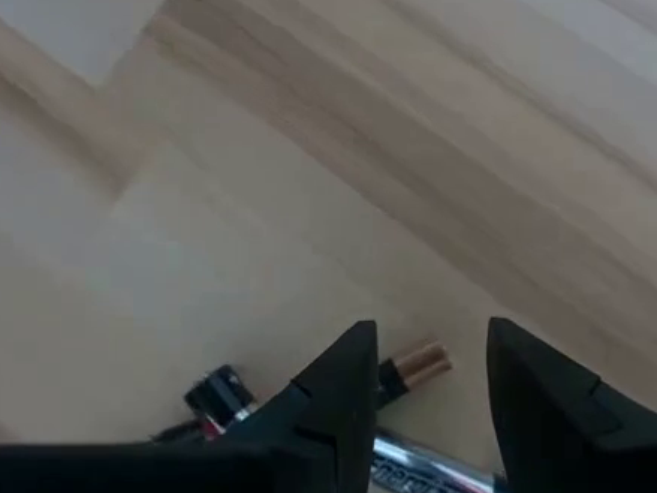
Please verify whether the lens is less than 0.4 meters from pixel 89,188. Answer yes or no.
yes
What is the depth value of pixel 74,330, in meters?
approx. 0.148 meters
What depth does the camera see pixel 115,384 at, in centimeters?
approx. 14.5 centimeters
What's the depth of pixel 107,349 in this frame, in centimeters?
approx. 14.6 centimeters
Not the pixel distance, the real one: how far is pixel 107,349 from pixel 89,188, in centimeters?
approx. 4.8 centimeters
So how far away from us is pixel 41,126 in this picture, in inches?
approx. 6.1 inches
